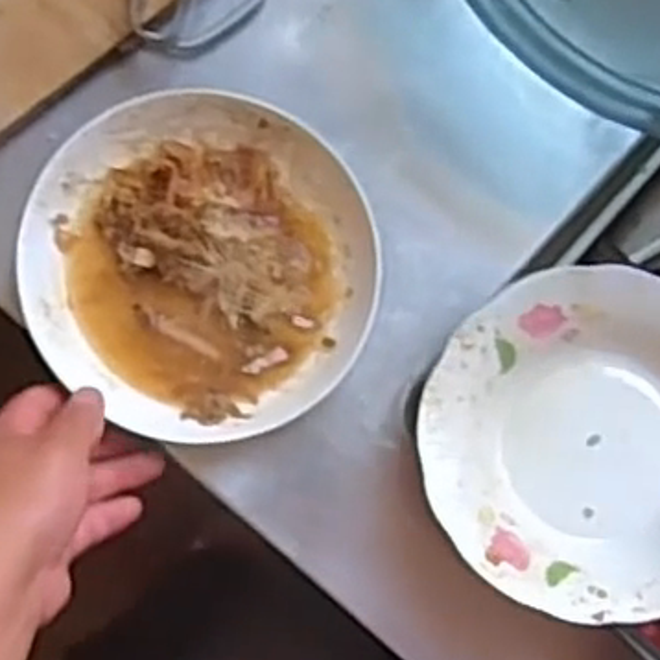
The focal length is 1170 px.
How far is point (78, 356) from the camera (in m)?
0.577
